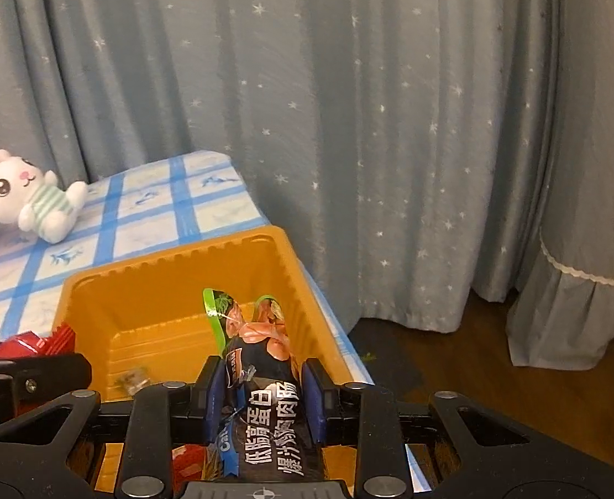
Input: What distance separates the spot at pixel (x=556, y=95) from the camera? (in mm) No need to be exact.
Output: 924
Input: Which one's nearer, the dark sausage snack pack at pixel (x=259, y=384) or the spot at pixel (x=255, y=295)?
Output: dark sausage snack pack at pixel (x=259, y=384)
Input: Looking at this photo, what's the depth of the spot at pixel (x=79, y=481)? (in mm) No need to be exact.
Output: 50
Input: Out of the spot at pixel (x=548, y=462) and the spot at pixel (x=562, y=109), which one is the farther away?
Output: spot at pixel (x=562, y=109)
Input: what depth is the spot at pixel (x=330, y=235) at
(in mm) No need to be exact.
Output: 1049
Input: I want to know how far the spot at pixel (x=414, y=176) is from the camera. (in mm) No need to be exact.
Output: 1057
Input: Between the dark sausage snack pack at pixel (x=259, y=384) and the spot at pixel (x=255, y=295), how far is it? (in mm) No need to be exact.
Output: 273
